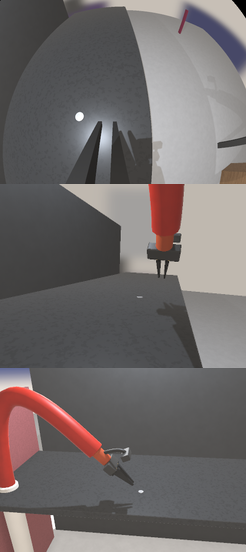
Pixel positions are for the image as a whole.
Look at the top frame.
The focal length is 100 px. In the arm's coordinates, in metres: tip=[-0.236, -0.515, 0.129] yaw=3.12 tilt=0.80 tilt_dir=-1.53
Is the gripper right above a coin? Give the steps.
Coin: pixel (79, 116)
Spot straight below the gripper: (113, 131)
Offset right in the image ≈ -0.080 m
Offset up in the image ≈ 0.031 m
Image right, in the arm's axes = (cos(yaw), sin(yaw)) = (cos(3.12), sin(3.12)) = (-1.000, 0.022)
Image up, in the arm's axes = (-sin(yaw), cos(yaw)) = (-0.022, -1.000)
Move = offset right · image right + offset up · image up = -0.080 · (-1.000, 0.022) + 0.031 · (-0.022, -1.000) = (0.079, -0.033) m
Target = tip + move = (-0.236, -0.515) + (0.079, -0.033) = (-0.157, -0.548) m
Distance to move = √(0.079² + (-0.033)²) = 0.086 m
Lined up (within 0.02 m)? 0.086 ≥ 0.02, so no
